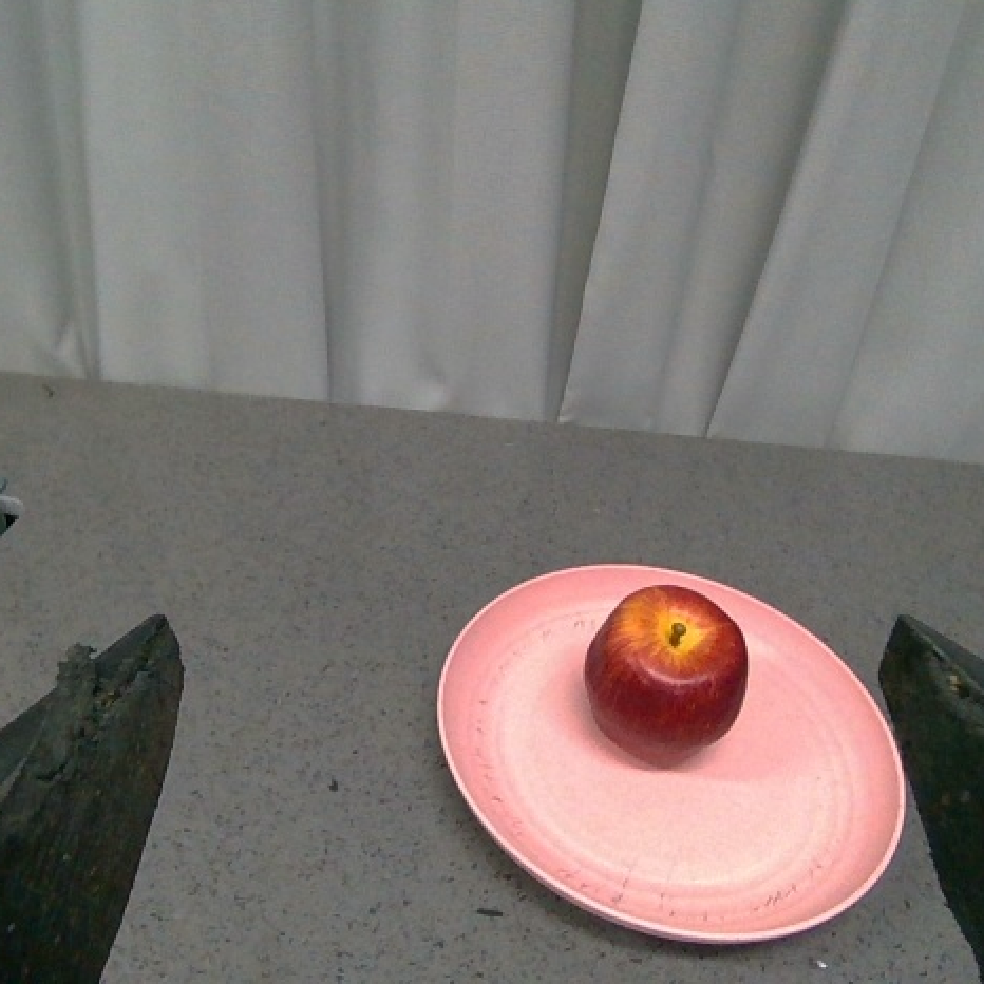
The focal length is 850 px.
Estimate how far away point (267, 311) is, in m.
0.715
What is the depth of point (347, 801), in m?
0.407
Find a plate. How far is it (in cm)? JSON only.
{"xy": [763, 837], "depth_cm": 39.5}
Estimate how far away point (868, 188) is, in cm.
58.6
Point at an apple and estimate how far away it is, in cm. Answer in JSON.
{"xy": [668, 651], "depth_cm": 39.8}
